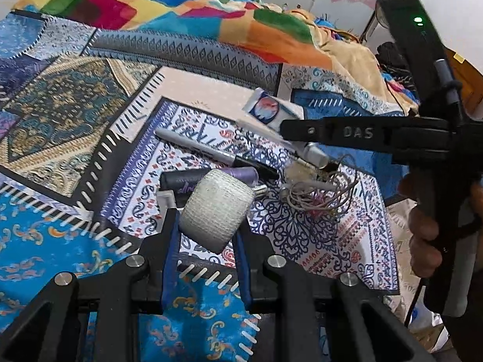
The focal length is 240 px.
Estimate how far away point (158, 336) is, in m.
0.13
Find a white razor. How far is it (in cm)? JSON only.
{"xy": [167, 199], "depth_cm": 17.2}
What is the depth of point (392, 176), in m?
0.29
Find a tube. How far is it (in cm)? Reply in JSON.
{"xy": [269, 109], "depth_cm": 22.0}
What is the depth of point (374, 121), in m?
0.09
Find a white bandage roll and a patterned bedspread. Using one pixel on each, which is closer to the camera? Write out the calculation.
White bandage roll: pixel (216, 211), depth ≈ 9.9 cm
Patterned bedspread: pixel (58, 107), depth ≈ 24.4 cm
Depths: 9.9 < 24.4
Closer to the camera: white bandage roll
